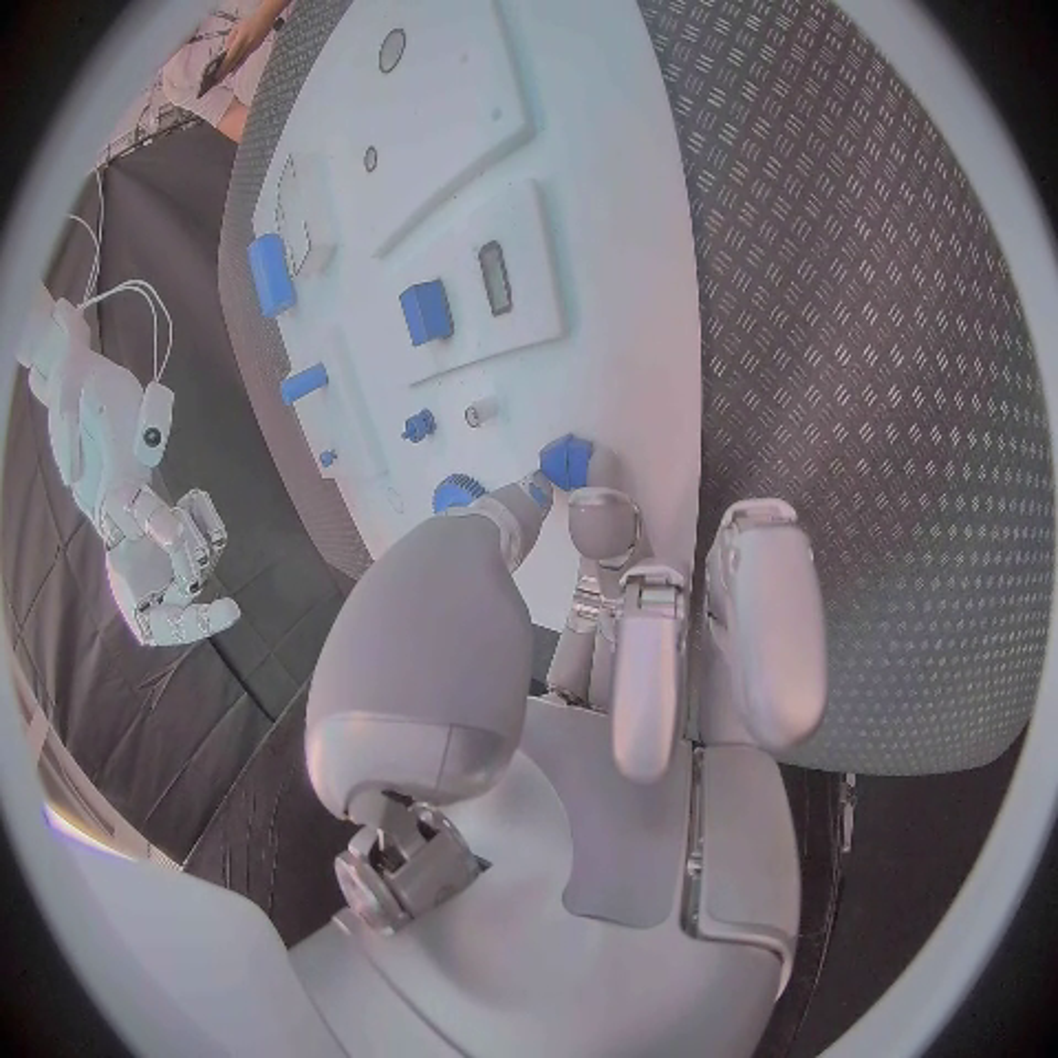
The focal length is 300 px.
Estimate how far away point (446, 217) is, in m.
0.103
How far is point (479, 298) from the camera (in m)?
0.109
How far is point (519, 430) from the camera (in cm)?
13.9
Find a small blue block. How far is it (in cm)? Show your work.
Location: (428, 314)
Edges: (420, 285), (433, 339)
Apparent size = √((433 − 420)² + (339 − 285)²) = 56 px
True size ≈ 2.1 cm
Depth = focal length × true size / apparent size = 300 × 2.1 / 56 = 11.2 cm
